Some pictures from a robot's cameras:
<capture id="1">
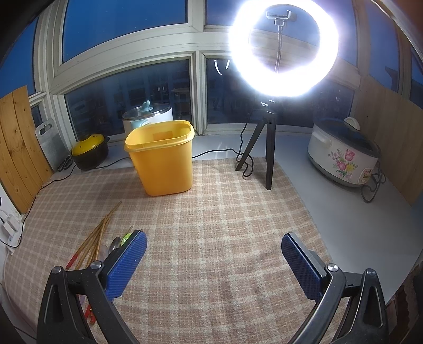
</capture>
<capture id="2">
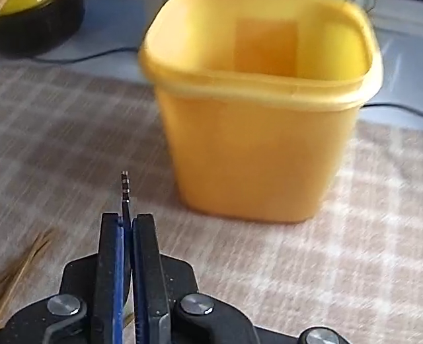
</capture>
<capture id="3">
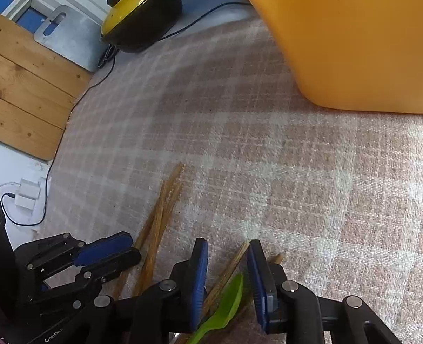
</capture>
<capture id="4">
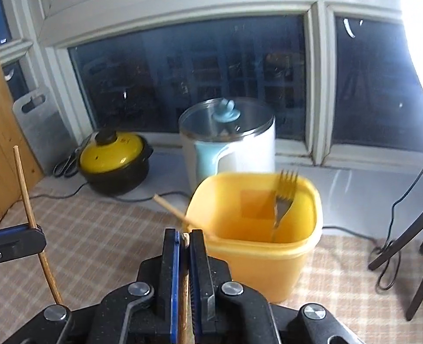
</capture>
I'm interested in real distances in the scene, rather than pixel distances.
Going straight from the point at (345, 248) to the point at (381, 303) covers eleven centimetres.
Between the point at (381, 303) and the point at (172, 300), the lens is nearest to the point at (172, 300).
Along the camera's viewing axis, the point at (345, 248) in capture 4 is thirty-eight centimetres out.
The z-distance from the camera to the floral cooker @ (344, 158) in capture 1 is thirty-four centimetres.
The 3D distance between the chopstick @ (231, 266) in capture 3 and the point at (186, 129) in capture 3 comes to twelve centimetres.
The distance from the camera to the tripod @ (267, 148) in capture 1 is thirty-five centimetres.
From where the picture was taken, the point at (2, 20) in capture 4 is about forty-nine centimetres away.
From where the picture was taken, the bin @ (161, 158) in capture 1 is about thirty centimetres away.
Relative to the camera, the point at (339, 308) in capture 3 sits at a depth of six centimetres.
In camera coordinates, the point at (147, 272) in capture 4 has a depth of nine centimetres.
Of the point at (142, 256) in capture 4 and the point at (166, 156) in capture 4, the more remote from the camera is the point at (166, 156) in capture 4.
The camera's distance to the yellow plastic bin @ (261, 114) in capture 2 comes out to twenty-two centimetres.
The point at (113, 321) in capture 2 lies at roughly eight centimetres from the camera.
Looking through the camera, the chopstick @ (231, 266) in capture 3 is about twelve centimetres away.
